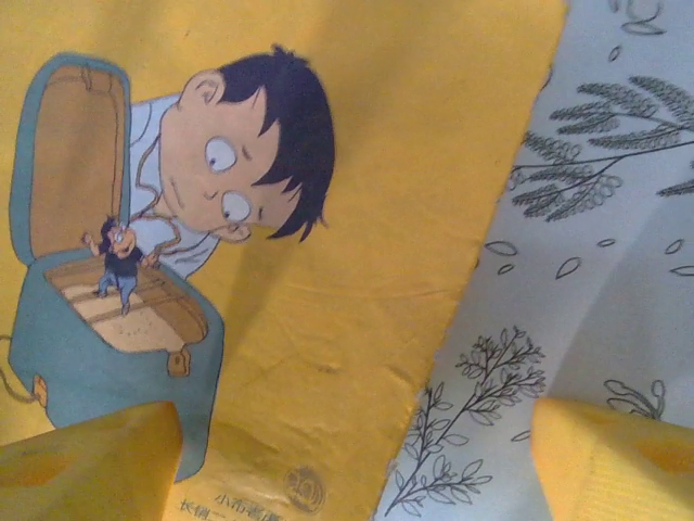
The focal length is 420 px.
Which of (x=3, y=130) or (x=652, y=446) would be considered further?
(x=3, y=130)

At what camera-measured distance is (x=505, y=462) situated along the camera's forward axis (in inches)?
3.73

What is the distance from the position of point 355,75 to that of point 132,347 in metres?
0.083

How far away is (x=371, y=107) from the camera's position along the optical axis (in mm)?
91

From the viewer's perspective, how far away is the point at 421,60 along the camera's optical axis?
8.9 centimetres

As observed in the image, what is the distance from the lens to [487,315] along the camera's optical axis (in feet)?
0.308

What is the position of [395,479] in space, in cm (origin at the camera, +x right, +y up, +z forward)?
(1.1, -5.3, 10.1)

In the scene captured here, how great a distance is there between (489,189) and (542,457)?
5.8 centimetres

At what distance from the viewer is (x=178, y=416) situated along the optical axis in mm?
101

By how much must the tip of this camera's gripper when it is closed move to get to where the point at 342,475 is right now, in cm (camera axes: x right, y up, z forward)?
(-0.3, -1.5, 0.6)

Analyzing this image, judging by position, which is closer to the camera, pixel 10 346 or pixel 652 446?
pixel 652 446

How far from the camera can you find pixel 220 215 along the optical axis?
97 mm

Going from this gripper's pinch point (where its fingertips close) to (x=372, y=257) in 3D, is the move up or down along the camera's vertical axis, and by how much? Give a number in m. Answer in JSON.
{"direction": "up", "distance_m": 0.036}

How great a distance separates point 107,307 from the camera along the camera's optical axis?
10.4 cm

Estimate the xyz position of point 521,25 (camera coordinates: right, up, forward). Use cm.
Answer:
(3.5, 4.8, 8.7)

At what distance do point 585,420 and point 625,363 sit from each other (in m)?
0.020

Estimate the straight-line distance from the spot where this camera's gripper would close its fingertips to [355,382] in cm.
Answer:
0.8

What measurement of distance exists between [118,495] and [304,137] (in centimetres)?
7.6

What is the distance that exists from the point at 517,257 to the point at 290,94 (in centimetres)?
6.1

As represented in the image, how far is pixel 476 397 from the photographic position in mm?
95

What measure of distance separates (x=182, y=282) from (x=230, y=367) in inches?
0.90

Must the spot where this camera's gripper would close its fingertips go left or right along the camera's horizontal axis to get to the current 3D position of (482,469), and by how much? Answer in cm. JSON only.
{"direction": "right", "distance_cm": 2.9}

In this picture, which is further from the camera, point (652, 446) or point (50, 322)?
point (50, 322)

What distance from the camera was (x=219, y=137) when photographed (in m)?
0.096

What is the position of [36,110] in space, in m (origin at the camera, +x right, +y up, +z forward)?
(-0.080, 0.038, 0.106)
